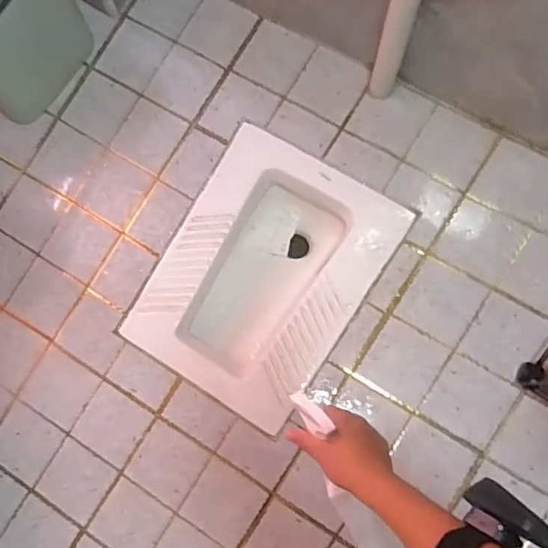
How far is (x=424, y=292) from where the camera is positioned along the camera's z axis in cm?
115.4

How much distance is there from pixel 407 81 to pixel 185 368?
78.5 centimetres

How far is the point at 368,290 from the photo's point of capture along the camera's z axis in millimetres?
1151

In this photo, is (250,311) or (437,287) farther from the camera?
(250,311)

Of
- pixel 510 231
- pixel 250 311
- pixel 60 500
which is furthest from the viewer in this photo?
pixel 250 311

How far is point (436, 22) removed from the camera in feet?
3.474

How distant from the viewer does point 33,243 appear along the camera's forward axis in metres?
1.176

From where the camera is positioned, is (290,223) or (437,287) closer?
(437,287)

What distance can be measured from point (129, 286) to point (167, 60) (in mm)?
544

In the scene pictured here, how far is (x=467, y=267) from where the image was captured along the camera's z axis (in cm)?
118.3

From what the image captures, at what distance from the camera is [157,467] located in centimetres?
106.1

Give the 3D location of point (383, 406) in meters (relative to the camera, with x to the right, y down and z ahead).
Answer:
(0.223, 0.281, 1.090)

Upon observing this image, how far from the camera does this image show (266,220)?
1.356 metres

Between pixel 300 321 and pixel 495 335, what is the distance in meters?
0.397

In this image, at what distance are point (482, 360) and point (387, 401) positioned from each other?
0.689 feet

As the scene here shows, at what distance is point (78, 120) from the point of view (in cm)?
124.3

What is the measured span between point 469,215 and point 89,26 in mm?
975

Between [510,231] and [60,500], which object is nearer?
[60,500]

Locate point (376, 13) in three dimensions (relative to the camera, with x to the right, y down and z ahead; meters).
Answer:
(0.191, -0.500, 1.124)

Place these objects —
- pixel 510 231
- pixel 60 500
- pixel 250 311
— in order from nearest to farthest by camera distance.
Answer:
1. pixel 60 500
2. pixel 510 231
3. pixel 250 311

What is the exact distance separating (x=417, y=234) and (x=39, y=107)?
3.020ft

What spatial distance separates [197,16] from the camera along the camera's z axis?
4.257 feet

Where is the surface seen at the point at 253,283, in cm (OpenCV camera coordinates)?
(-5.6, 2.9, 133.1)
